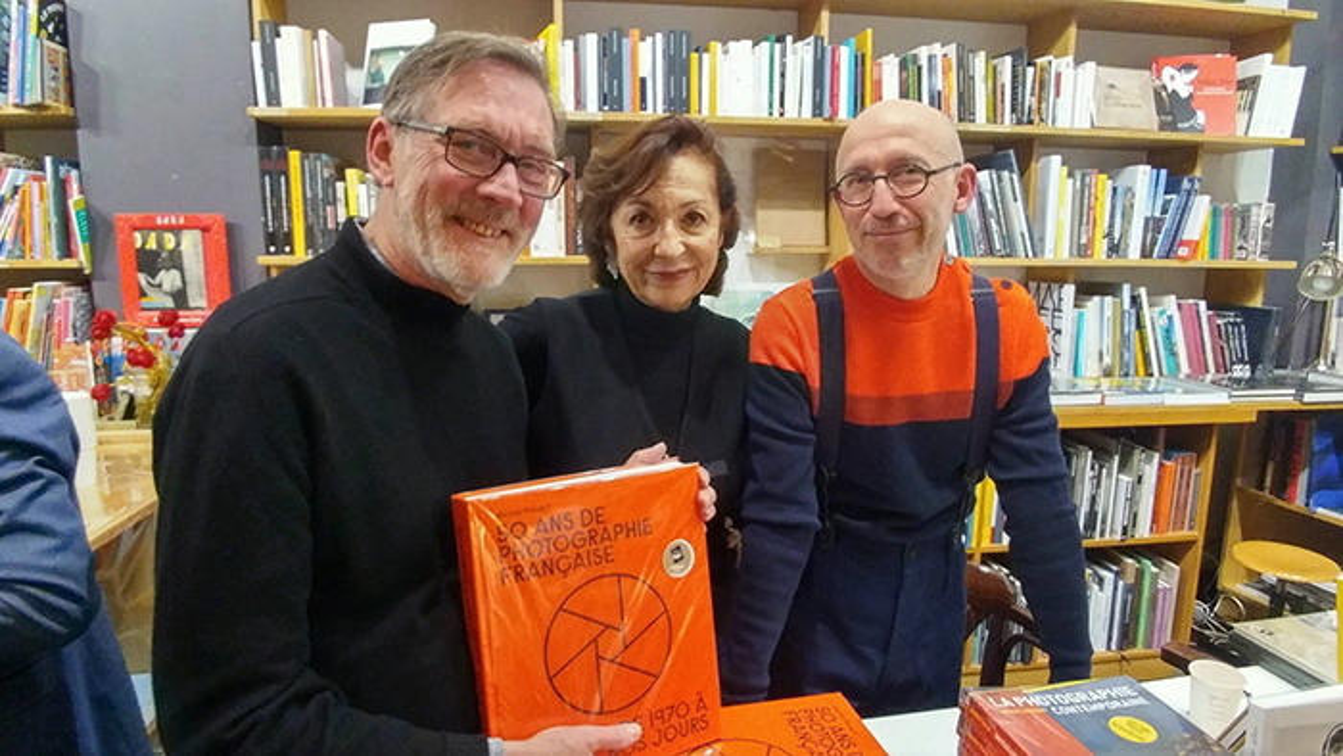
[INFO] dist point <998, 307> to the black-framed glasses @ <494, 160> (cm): 63
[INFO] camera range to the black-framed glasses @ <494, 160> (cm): 85
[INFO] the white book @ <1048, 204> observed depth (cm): 207
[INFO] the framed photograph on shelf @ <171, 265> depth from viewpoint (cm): 191
